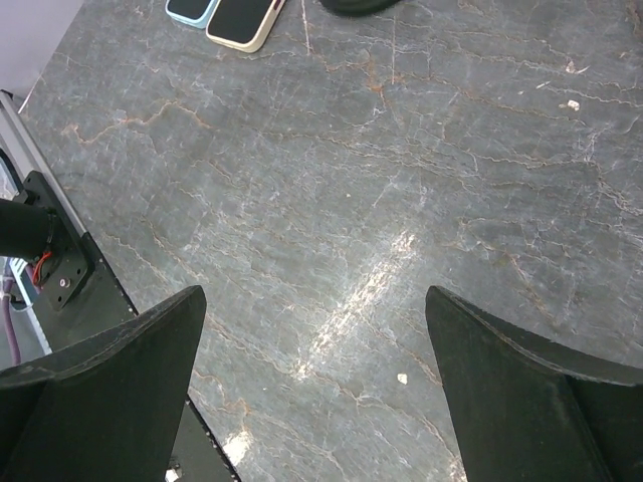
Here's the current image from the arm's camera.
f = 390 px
In the gripper's forward direction, the gap from the tips to the phone at 239,25 measures 318 mm.
